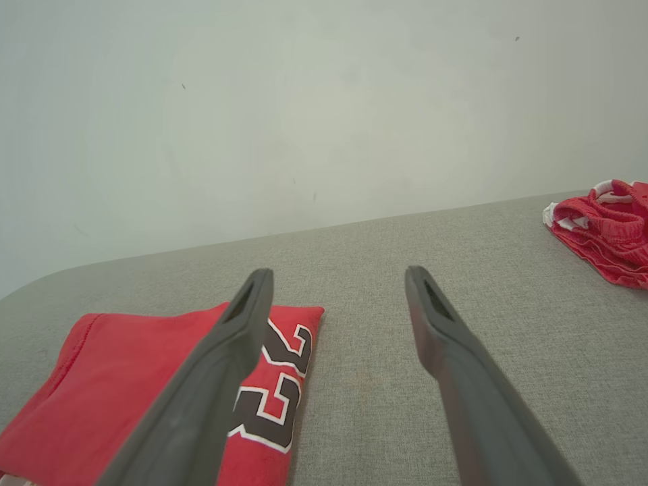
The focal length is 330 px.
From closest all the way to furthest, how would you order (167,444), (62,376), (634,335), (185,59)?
(167,444) → (634,335) → (62,376) → (185,59)

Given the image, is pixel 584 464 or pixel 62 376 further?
pixel 62 376

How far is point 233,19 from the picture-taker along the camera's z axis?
0.573 meters

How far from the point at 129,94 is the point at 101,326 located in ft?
1.742

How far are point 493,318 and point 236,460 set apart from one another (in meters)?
0.203

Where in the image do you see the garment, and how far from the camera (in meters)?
[115,391], 0.217 meters

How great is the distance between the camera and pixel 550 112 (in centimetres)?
53.6

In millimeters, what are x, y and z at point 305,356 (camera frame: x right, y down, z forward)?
(-13, 83, 238)

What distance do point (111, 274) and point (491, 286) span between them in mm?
527

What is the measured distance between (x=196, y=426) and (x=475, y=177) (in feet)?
2.102

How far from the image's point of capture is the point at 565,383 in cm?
18.8

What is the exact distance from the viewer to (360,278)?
0.336 m

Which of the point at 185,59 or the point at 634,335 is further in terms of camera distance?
the point at 185,59

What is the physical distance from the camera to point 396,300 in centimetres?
29.1

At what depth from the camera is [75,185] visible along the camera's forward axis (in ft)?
2.497

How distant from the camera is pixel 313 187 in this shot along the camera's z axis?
2.198ft

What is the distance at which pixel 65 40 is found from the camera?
0.635m

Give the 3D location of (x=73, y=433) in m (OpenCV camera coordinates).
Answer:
(-0.150, 0.114, 0.197)
